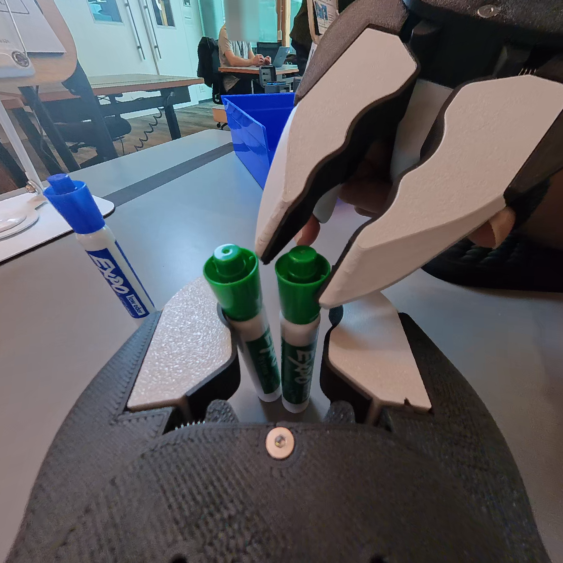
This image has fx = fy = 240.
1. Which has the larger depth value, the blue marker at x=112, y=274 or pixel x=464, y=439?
blue marker at x=112, y=274
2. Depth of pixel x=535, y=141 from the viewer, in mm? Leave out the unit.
64
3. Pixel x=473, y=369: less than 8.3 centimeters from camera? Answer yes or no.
No
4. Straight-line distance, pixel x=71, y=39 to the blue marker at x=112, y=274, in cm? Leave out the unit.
32.7
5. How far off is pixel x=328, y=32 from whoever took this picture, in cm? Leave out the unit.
8.9
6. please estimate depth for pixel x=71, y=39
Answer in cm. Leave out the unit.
27.2
